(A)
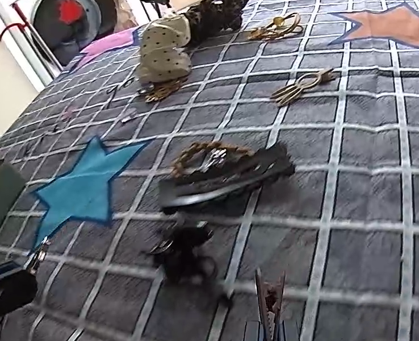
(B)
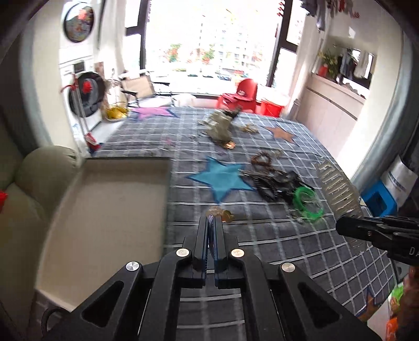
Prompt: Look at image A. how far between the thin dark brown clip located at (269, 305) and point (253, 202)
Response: 80 millimetres.

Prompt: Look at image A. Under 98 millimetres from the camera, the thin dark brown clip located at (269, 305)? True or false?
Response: False.

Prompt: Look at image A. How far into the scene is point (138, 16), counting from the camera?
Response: 1966 millimetres.

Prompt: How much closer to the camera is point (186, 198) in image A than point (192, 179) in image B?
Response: 120 millimetres.

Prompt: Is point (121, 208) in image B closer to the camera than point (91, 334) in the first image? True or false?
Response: False.

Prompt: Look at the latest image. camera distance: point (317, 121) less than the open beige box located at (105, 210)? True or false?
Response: False.

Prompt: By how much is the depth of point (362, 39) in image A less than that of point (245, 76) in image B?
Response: 1582 millimetres.

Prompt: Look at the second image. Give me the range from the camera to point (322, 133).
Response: 1517 millimetres.

